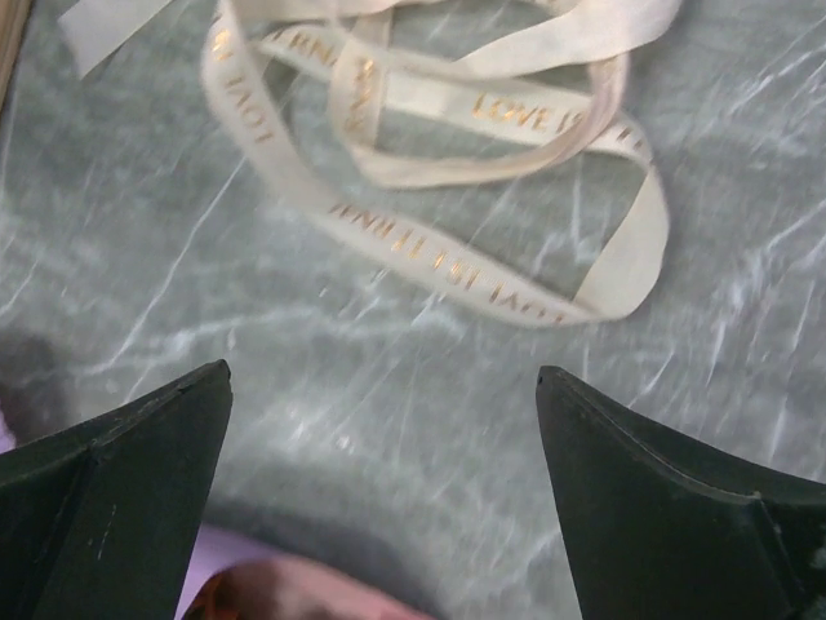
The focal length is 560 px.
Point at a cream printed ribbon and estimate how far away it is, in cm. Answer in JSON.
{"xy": [469, 93], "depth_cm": 24.0}
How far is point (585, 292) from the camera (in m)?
0.231
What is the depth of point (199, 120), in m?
0.284
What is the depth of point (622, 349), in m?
0.229
